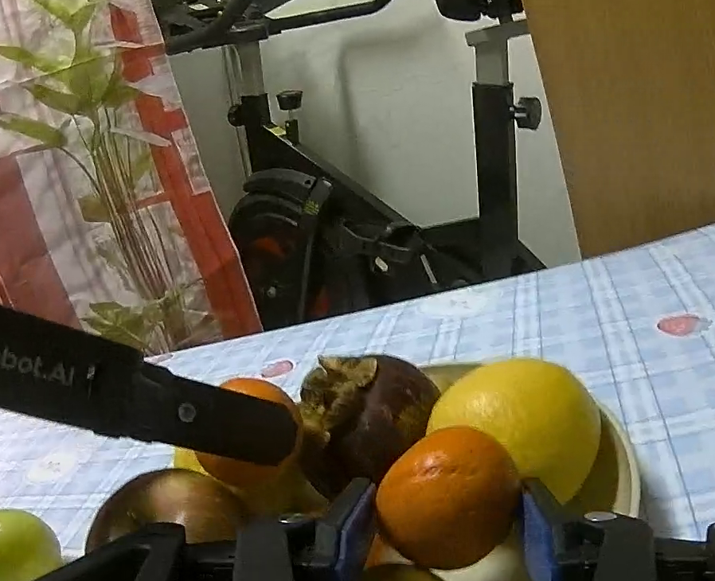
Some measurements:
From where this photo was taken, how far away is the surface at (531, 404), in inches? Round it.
7 in
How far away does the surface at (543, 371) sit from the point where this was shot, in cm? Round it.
19 cm
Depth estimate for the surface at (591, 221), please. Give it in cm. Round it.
54 cm
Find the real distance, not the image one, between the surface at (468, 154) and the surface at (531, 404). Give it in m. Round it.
1.17 m
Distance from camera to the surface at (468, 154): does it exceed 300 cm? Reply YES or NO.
NO
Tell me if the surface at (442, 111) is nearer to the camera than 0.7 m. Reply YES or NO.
NO
